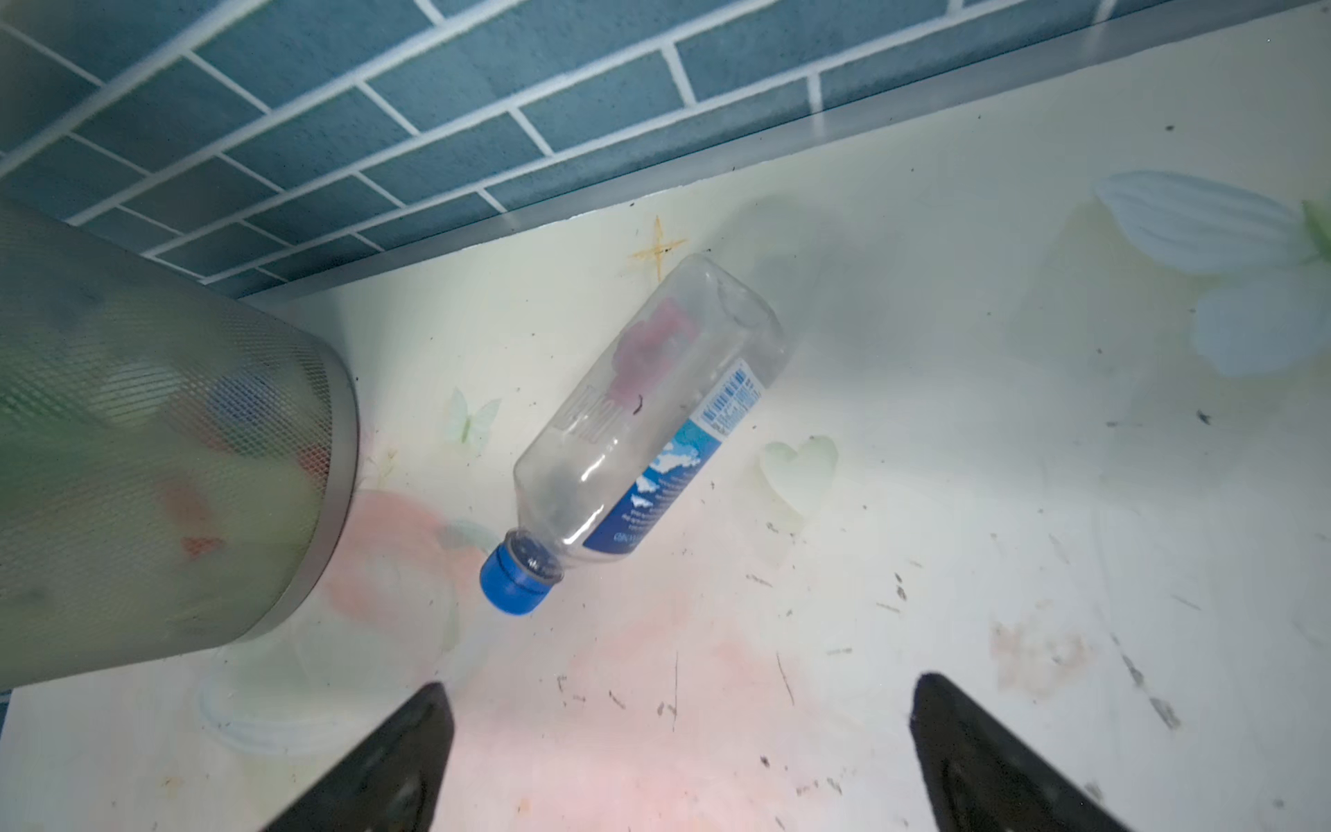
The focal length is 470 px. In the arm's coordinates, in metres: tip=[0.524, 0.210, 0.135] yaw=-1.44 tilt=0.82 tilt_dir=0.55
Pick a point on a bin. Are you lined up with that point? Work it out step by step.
Bin: at (145, 469)
Going straight down, the gripper lands at: (781, 634)
Offset right in the image ≈ -0.269 m
Offset up in the image ≈ 0.069 m
Image right, in the arm's axes = (cos(yaw), sin(yaw)) = (cos(-1.44), sin(-1.44)) = (0.130, -0.991)
Image up, in the arm's axes = (-sin(yaw), cos(yaw)) = (0.991, 0.130)
Move = offset right × image right + offset up × image up = -0.269 × (0.130, -0.991) + 0.069 × (0.991, 0.130) = (0.033, 0.276) m
New position = tip + move = (0.524, 0.210) + (0.033, 0.276) = (0.557, 0.486) m
Distance to move = √(0.033² + 0.276²) = 0.278 m
Lined up (within 0.02 m)? 0.278 ≥ 0.02, so no
